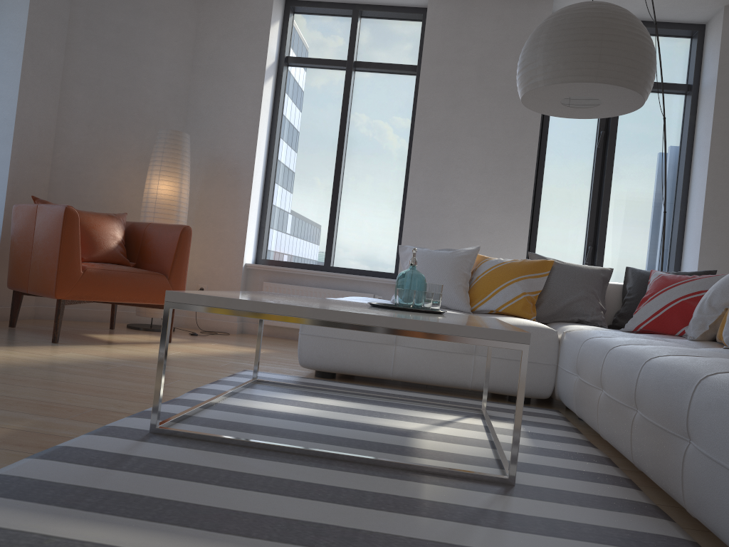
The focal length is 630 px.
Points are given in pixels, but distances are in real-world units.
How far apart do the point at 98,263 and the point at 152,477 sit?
2.73 meters

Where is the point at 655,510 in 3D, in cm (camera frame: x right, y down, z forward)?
(79, 64, 171)

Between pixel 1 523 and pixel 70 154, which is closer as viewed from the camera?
pixel 1 523

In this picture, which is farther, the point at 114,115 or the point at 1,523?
the point at 114,115

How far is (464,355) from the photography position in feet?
10.7

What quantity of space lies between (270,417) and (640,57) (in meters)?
2.07

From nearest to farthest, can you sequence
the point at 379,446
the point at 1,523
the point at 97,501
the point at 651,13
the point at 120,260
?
the point at 1,523, the point at 97,501, the point at 379,446, the point at 120,260, the point at 651,13

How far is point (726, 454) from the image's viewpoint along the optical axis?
4.37ft

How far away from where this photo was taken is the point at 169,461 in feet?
5.42

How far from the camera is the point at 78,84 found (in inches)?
191

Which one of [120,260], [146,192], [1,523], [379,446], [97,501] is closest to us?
[1,523]

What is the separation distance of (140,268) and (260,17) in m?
2.45

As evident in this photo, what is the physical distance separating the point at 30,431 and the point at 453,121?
4.08 meters

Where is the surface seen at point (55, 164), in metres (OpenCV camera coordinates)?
(-2.34, -0.83, 4.78)

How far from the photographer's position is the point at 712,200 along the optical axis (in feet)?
16.0

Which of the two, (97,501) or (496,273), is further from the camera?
(496,273)

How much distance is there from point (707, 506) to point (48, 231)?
3.52 m

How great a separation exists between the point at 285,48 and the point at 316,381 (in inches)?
141

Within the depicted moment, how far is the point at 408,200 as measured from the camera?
515 centimetres

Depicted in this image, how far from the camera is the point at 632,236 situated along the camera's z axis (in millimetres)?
5393

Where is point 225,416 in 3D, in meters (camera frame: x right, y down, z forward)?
(-0.49, 0.50, 2.23)

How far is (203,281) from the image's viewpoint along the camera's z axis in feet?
17.5

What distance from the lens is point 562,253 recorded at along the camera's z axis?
545cm
